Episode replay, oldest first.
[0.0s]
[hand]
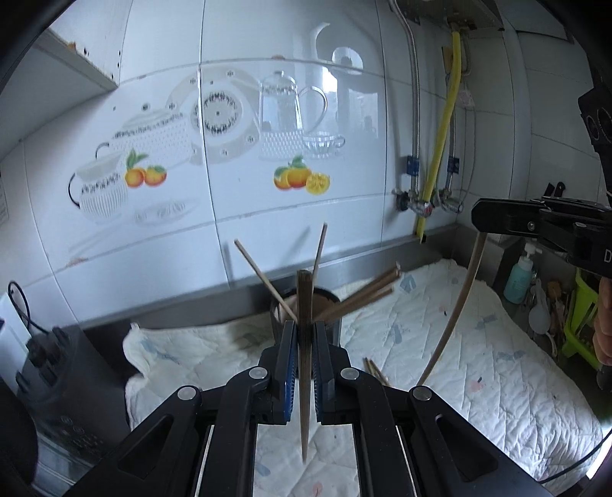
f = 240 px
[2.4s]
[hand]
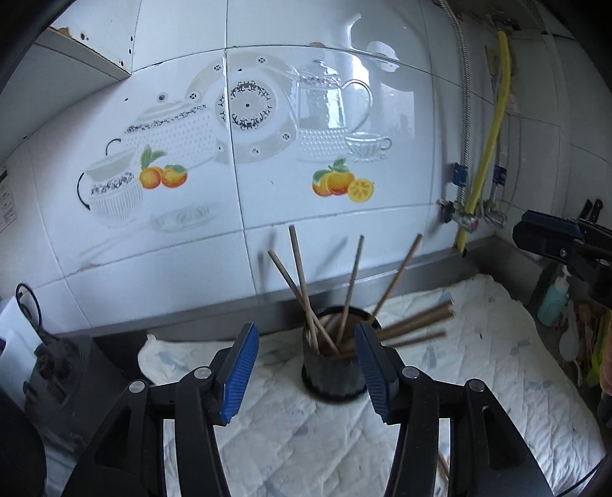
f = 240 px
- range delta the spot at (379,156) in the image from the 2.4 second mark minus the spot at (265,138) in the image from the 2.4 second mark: 2.3 inches
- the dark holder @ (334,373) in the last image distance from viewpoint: 10.8 inches
